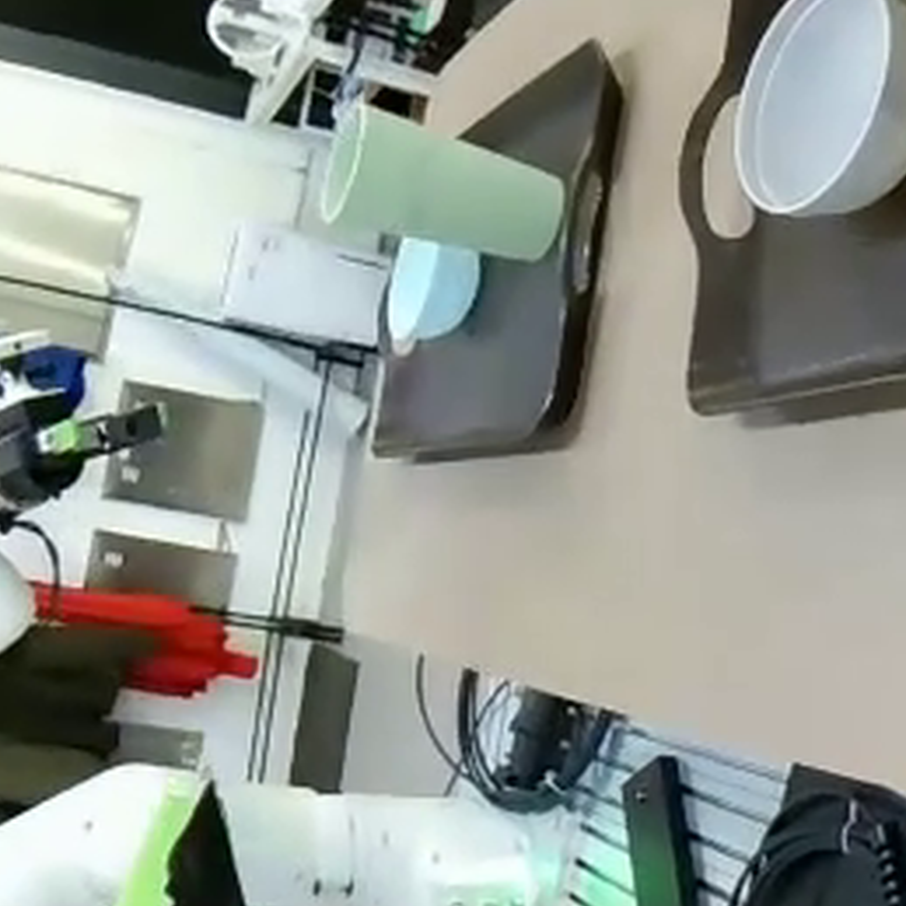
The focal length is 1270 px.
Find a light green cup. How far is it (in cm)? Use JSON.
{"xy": [400, 180], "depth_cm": 82.3}
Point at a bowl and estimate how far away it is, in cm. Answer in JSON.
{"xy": [820, 75], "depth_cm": 56.2}
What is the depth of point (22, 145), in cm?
391.7
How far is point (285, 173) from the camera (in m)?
4.296
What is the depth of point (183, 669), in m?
4.121
